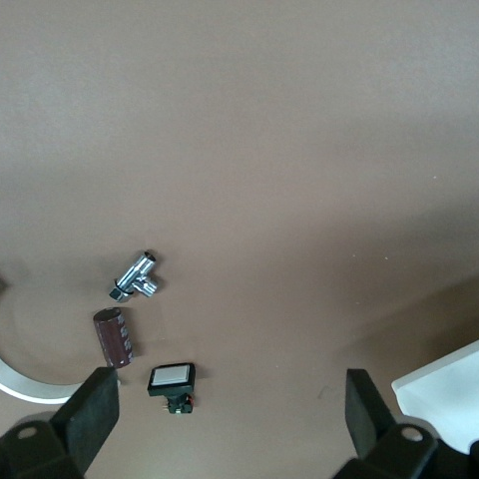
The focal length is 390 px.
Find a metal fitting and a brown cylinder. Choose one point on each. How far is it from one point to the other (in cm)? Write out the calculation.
Metal fitting: pixel (136, 279), depth ≈ 39.7 cm
Brown cylinder: pixel (109, 321), depth ≈ 40.5 cm
Offset in the image plane ≈ 5.4 cm
Depth offset = 40.5 - 39.7 = 0.8 cm
Straight-line distance = √(offset in the image plane² + depth offset²) = √(5.4² + 0.8²) = 5.5 cm
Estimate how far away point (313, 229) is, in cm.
40.3
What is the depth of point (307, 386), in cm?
46.7
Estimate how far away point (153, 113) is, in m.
0.362
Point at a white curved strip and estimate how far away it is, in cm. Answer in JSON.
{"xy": [5, 378], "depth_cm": 43.6}
